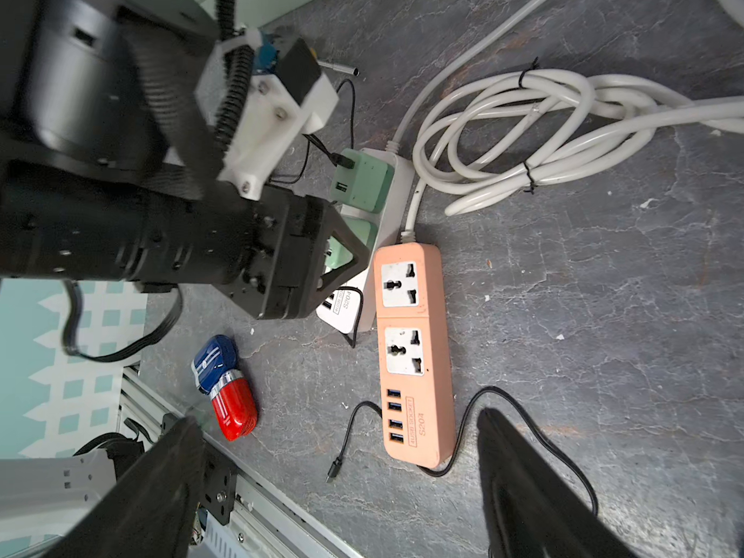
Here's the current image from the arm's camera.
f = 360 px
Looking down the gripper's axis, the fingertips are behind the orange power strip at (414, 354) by 156 millimetres.
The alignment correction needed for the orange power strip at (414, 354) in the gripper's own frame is 61 millimetres to the right and 113 millimetres down.
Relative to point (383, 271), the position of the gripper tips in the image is lower.
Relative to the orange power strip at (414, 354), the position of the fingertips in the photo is lower.
